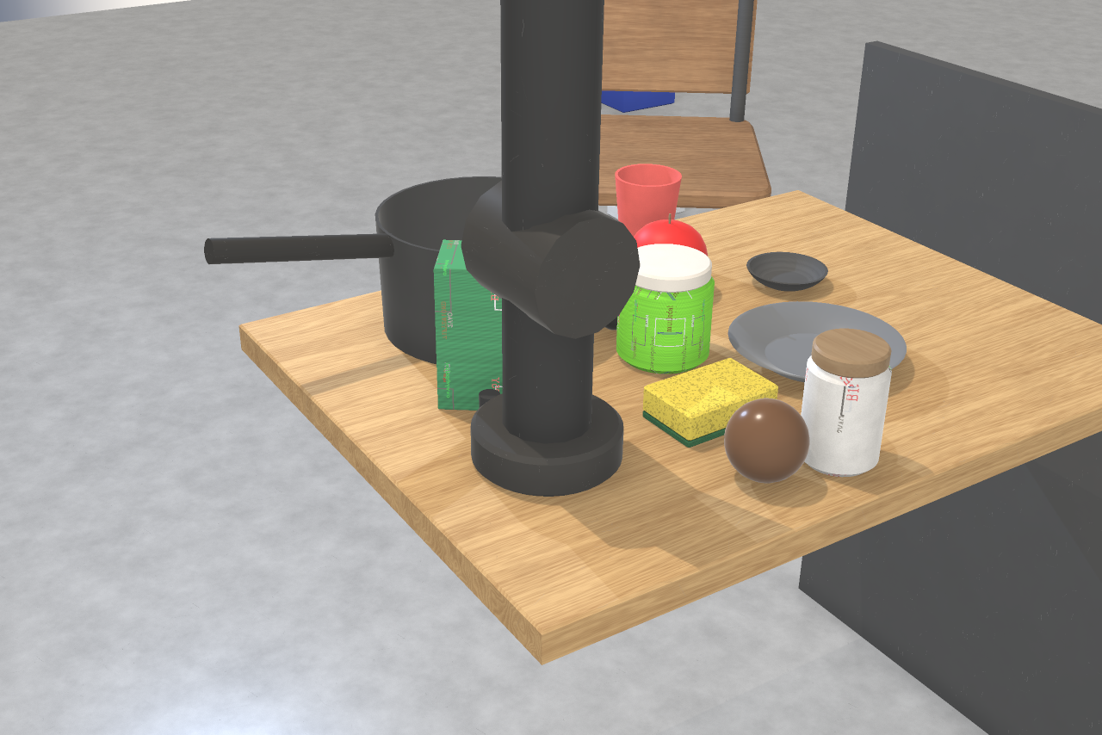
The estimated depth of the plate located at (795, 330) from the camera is 1.29 m.
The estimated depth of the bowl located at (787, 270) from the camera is 1.42 m.
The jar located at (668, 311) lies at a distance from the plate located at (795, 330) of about 0.17 m.
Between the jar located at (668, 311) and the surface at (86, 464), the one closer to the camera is the jar located at (668, 311).
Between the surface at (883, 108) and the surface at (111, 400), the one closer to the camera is the surface at (883, 108).
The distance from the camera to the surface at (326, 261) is 3.08 m.
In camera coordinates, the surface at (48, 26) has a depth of 4.98 m.
